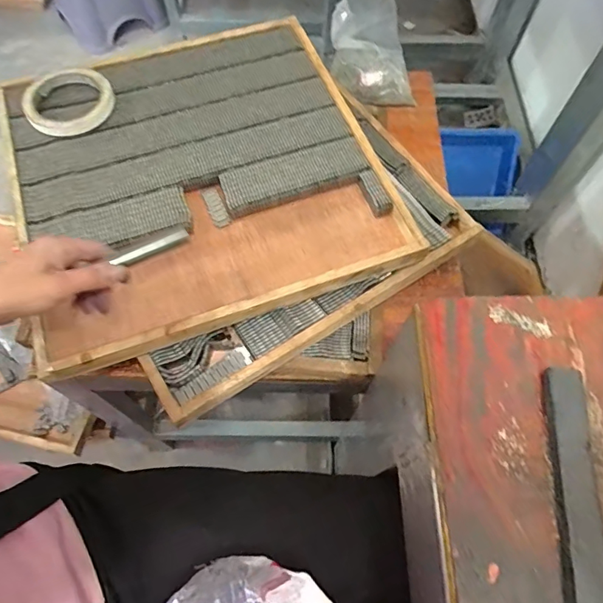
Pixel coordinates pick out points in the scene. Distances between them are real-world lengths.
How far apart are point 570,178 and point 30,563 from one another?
1.100m

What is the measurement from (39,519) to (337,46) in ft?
2.186

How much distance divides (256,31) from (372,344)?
463mm

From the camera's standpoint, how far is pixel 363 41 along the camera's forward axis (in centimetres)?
69.0

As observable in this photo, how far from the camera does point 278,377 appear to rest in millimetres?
538

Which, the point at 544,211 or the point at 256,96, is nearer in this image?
the point at 256,96

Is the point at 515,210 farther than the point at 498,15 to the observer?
No

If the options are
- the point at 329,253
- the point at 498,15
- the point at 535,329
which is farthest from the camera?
the point at 498,15

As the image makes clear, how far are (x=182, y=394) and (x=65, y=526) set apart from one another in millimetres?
153

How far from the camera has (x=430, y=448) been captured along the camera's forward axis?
0.306 m

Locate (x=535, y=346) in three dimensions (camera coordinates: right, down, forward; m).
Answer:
(0.154, 0.029, 0.320)

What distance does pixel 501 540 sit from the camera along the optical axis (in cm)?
26.8

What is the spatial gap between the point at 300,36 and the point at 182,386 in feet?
1.561

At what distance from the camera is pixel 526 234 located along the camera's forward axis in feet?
3.854

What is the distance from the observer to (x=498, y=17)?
1247mm

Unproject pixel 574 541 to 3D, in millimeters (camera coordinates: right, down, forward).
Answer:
(145, 127, 258)

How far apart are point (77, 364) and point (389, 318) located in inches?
13.24

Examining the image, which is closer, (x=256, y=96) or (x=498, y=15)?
(x=256, y=96)

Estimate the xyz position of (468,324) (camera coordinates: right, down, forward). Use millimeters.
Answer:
(113, 15, 326)

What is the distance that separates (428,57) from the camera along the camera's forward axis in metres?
1.306

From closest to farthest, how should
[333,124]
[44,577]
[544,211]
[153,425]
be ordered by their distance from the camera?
1. [44,577]
2. [333,124]
3. [153,425]
4. [544,211]

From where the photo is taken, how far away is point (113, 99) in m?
0.570

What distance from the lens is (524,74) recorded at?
4.091 ft
